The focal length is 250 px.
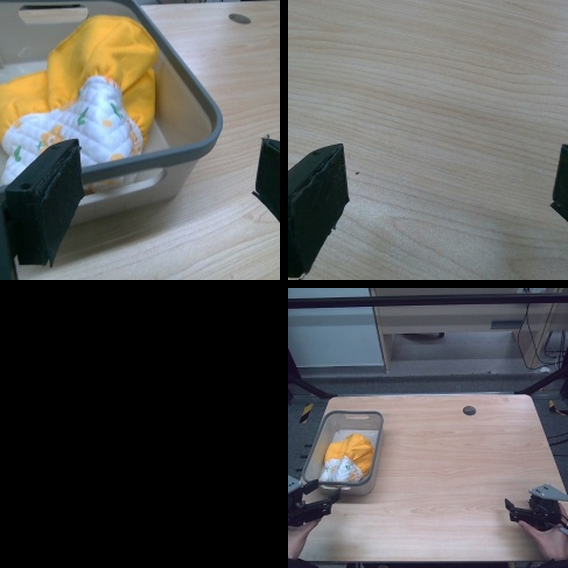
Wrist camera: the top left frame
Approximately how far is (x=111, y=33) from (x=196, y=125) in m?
0.11

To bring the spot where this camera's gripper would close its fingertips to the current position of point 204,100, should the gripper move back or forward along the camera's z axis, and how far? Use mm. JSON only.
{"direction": "forward", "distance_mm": 93}

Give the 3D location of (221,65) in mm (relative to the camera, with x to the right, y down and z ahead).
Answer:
(131, -120, 406)

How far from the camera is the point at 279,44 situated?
482mm

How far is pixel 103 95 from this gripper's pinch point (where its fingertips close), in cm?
9.9

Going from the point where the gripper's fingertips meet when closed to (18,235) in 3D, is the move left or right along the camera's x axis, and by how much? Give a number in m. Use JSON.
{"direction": "left", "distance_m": 0.044}

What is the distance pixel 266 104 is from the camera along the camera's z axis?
1.160 feet

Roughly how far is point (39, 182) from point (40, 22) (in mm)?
316

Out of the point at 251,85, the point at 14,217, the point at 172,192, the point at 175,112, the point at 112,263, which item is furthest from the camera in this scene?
the point at 251,85

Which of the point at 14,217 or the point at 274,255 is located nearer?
the point at 14,217

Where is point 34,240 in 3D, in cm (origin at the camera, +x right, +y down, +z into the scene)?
(-2.8, 2.7, 6.8)

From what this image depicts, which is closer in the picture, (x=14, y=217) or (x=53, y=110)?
(x=14, y=217)

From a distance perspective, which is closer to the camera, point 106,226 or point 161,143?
point 106,226

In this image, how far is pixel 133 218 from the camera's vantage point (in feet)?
0.73

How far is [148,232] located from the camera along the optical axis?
0.22 m

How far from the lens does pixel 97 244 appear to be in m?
0.21

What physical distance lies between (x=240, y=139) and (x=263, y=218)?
3.92 inches

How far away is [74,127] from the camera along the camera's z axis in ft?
0.64

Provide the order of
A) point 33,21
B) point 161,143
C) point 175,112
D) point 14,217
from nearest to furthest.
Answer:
point 14,217 < point 175,112 < point 161,143 < point 33,21

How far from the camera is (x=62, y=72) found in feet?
0.82

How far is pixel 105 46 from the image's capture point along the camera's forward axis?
8.39 inches

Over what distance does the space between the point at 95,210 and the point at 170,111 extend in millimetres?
125

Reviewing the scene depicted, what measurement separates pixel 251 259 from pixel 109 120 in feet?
0.55

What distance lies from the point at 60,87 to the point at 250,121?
0.774ft

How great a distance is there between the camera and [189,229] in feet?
0.73

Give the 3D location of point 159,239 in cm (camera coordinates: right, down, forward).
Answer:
(1.6, 8.5, 21.4)

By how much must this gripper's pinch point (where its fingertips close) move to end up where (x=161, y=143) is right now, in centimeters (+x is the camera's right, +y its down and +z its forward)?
(1.3, -0.4, 16.6)
